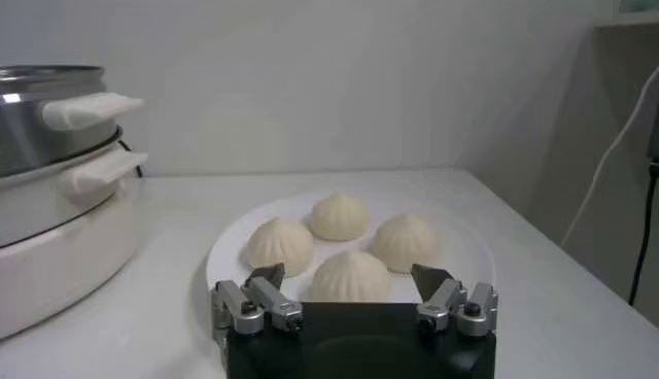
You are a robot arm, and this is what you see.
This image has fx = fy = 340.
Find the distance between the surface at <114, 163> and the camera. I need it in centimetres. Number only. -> 34.3
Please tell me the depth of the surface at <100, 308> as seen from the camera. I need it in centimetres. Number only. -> 34.5
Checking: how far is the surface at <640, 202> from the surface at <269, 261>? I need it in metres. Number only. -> 0.893
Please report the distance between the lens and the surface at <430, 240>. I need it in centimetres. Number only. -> 37.9
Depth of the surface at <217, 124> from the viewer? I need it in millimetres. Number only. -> 647
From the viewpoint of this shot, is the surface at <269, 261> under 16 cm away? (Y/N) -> N.
